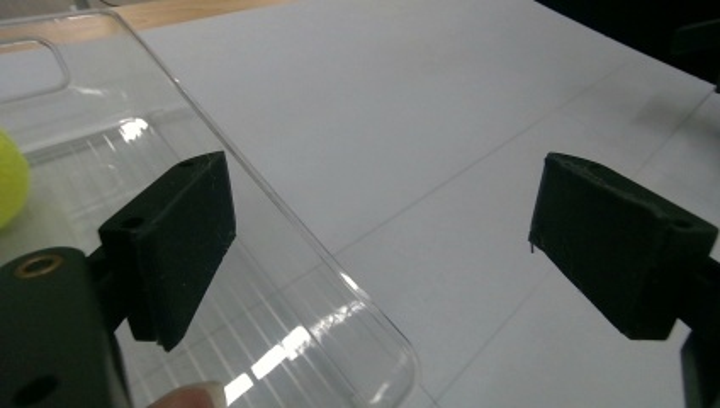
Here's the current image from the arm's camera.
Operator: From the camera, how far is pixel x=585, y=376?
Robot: about 7.7 inches
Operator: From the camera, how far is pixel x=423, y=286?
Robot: about 8.4 inches
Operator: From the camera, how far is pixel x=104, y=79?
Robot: about 11.2 inches
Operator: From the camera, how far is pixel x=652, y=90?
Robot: about 17.3 inches
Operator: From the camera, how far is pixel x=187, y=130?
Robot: about 10.4 inches
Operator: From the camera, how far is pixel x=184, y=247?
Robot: about 3.0 inches
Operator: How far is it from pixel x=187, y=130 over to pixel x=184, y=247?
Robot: about 8.5 inches
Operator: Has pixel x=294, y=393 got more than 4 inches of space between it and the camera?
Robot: yes
